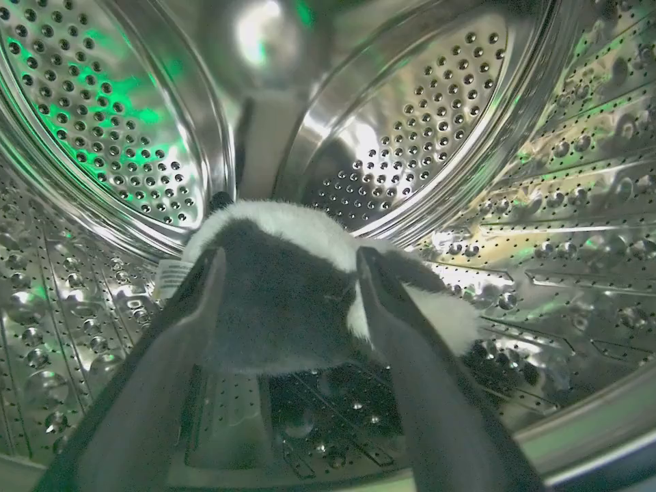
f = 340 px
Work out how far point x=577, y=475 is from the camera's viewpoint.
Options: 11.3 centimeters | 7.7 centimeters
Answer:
11.3 centimeters
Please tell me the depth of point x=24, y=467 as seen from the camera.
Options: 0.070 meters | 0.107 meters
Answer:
0.107 meters
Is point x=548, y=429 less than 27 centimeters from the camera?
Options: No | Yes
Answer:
Yes
